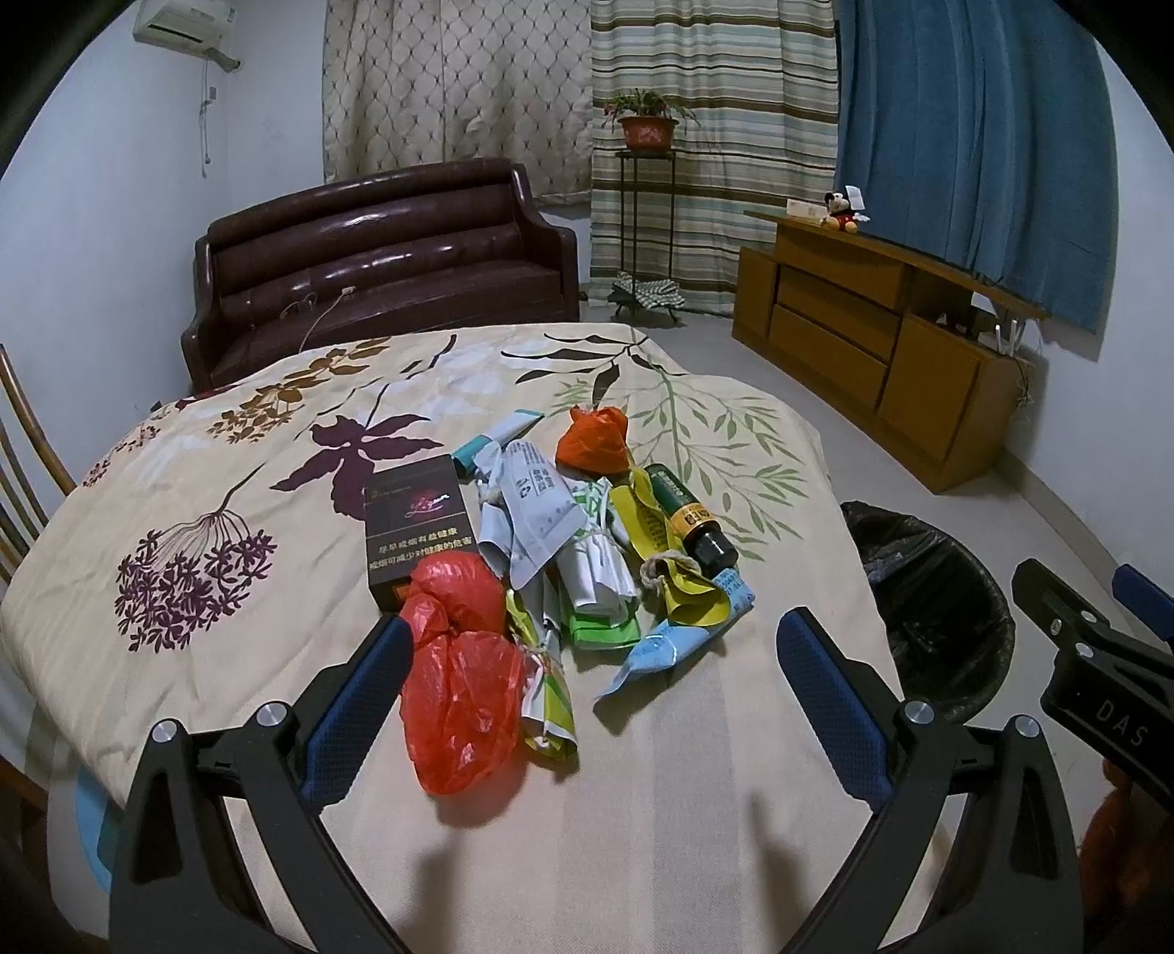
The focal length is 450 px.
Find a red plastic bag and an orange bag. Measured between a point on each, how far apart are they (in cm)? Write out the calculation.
Red plastic bag: at (467, 680), depth ≈ 12.8 cm
Orange bag: at (593, 445), depth ≈ 25.0 cm
Offset in the image plane ≈ 9.3 cm
Depth offset = 25.0 - 12.8 = 12.2 cm
Total distance = √(offset in the image plane² + depth offset²) = √(9.3² + 12.2²) = 15.3 cm
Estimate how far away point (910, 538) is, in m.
0.39
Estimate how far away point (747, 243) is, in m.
2.06
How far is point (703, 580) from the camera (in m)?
0.18
